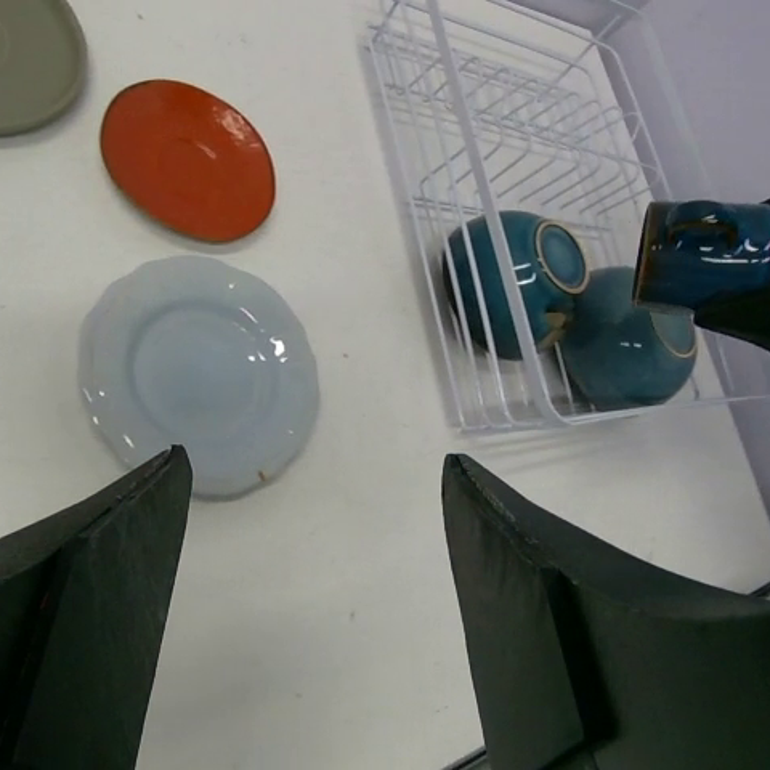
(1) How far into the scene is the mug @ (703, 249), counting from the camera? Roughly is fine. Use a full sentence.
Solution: The estimated depth of the mug @ (703, 249) from the camera is 13 inches.
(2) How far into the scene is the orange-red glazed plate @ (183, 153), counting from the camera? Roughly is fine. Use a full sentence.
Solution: The estimated depth of the orange-red glazed plate @ (183, 153) from the camera is 17 inches.
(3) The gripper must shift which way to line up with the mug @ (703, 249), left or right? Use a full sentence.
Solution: With the gripper as reference, the mug @ (703, 249) sits to the right.
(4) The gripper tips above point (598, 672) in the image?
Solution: Yes.
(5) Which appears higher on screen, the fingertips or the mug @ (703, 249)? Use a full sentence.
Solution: In the picture, the mug @ (703, 249) appears higher than the fingertips.
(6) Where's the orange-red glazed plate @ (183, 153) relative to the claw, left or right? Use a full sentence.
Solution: To grasp the orange-red glazed plate @ (183, 153), the jaws have to slide left.
